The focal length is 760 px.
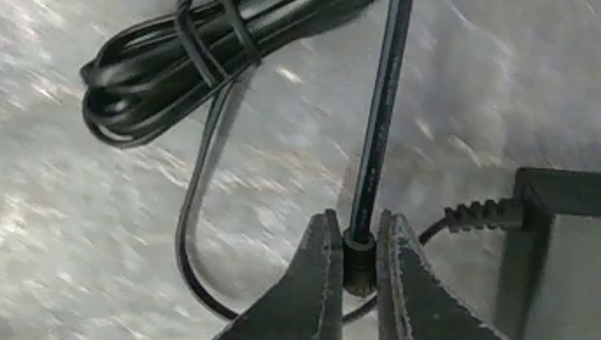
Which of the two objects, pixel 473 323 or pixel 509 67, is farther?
pixel 509 67

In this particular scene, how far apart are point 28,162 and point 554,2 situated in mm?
112

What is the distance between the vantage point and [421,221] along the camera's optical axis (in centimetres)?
16.3

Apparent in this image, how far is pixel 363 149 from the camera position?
14.7 centimetres

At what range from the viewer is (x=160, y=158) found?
0.160 m

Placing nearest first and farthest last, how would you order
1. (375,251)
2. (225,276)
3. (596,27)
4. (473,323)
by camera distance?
(473,323) → (375,251) → (596,27) → (225,276)

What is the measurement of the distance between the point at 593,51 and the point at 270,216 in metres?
0.076

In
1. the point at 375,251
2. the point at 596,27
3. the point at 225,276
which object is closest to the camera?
the point at 375,251

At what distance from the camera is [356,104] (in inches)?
6.09

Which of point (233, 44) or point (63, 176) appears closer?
point (233, 44)

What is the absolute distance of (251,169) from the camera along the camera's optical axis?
160 millimetres

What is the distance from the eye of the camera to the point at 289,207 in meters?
0.163

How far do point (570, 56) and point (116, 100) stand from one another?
90 millimetres

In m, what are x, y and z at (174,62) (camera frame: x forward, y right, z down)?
(0.143, -0.023, -0.020)

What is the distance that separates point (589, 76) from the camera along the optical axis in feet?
0.495

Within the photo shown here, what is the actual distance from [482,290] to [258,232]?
5.1 cm

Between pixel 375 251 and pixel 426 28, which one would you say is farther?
pixel 426 28

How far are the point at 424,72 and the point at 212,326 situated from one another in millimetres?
74

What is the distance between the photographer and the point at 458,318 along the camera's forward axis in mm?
91

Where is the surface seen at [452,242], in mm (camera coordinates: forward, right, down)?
(165, 34, 16)

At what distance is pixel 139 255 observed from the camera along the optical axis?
16.8 cm

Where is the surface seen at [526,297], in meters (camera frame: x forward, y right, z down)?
(0.145, 0.044, 0.025)
